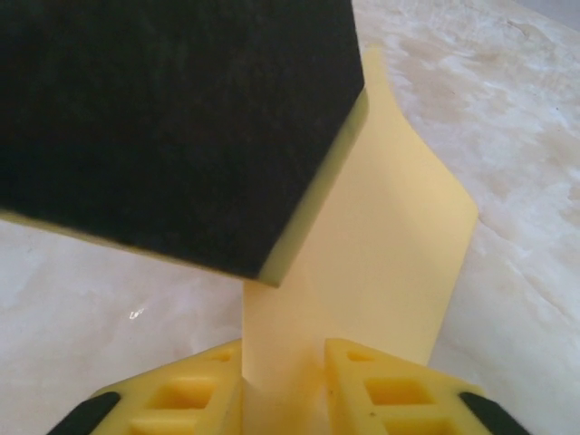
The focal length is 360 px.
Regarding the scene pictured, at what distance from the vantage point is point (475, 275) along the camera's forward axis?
0.159m

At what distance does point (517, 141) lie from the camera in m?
0.228

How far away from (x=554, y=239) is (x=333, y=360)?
16.3 centimetres

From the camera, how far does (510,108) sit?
253 mm

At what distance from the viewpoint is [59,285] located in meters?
0.128

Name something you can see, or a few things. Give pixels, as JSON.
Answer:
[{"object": "paper", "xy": [381, 255]}]

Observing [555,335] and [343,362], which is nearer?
[343,362]

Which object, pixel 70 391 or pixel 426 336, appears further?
pixel 426 336

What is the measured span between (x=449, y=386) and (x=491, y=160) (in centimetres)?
18.5

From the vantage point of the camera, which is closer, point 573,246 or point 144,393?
point 144,393

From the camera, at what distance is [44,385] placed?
0.109 metres

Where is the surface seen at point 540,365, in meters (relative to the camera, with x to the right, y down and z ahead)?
(0.097, 0.056, 0.137)

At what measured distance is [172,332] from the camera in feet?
0.408

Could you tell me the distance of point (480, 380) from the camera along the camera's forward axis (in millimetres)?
130

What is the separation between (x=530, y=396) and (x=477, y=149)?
14.1cm

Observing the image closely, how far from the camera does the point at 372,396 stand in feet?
0.230

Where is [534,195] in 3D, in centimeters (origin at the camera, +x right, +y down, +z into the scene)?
(13.7, -1.5, 19.9)

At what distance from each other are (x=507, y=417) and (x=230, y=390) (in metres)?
0.047
